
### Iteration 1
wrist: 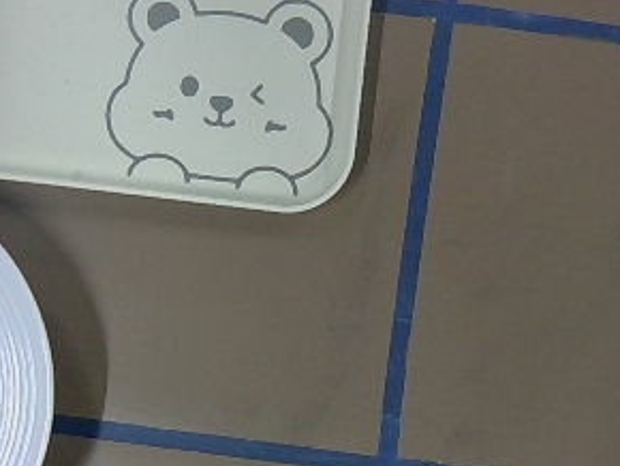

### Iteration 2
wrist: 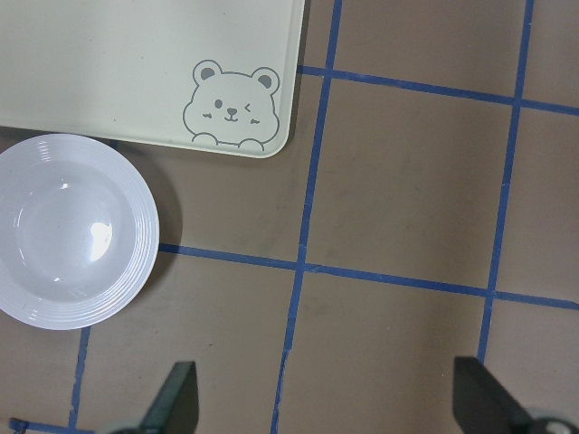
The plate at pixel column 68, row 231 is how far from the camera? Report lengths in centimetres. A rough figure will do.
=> 50 cm.
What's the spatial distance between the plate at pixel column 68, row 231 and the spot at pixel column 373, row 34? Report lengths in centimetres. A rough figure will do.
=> 44 cm.
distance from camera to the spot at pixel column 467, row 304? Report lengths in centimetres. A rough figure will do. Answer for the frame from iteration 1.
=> 51 cm.
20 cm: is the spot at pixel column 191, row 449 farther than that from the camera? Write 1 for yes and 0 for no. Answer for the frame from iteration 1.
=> 1
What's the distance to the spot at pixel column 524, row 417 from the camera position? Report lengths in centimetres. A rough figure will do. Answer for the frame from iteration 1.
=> 51 cm.
